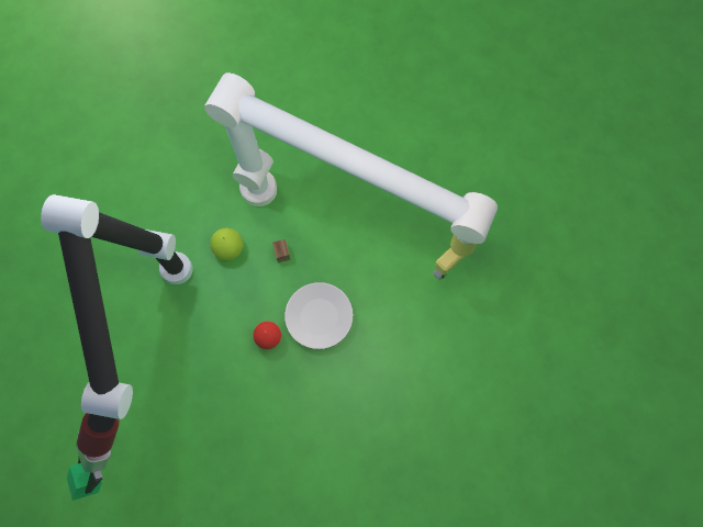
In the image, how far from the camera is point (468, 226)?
1209mm

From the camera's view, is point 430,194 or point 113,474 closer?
point 430,194

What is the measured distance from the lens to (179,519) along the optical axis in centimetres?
137.4

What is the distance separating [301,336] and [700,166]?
1.17 m

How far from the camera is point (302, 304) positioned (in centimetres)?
152.7

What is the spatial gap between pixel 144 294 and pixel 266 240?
1.077 ft

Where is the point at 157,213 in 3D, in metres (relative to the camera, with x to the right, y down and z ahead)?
(-0.501, -0.129, 1.598)

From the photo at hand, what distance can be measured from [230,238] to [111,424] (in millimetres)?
562

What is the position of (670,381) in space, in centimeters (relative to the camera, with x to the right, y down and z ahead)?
(77.2, 28.6, 149.7)

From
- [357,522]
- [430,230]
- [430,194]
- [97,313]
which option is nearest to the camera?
[97,313]

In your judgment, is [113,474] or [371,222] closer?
[113,474]

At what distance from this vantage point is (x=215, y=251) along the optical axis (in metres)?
1.51

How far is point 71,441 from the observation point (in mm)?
1420

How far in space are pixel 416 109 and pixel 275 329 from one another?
2.405 ft

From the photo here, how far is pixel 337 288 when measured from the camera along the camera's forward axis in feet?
5.00

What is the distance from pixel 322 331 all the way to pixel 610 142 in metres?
0.94

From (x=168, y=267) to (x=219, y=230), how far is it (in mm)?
156

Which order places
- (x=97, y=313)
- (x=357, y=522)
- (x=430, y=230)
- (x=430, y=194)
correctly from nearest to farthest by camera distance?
(x=97, y=313) < (x=430, y=194) < (x=357, y=522) < (x=430, y=230)

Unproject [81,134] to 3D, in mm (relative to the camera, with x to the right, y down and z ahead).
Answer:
(-725, -347, 1663)

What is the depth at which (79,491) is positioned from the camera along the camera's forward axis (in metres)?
1.18

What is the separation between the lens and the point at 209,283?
1544 mm

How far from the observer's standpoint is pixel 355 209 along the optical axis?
1616 millimetres

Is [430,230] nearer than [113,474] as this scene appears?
No
